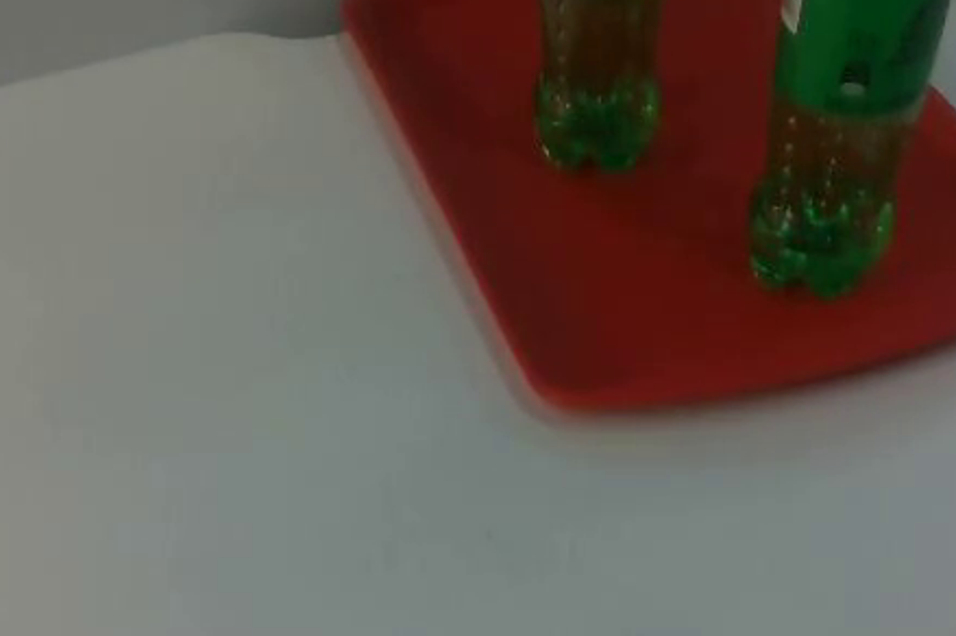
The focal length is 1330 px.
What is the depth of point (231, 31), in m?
0.727
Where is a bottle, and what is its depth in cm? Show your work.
Position in the image: (861, 25)
Edges: (774, 109), (909, 135)
Size in pixels = √((909 − 774)² + (135 − 109)²) = 137 px
True size ≈ 5.3 cm
Distance from the camera = focal length × true size / size in pixels = 1330 × 5.3 / 137 = 51.5 cm
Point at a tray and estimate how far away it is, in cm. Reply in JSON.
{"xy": [630, 308], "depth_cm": 57.9}
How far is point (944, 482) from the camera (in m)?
0.520
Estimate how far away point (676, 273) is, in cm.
59.4
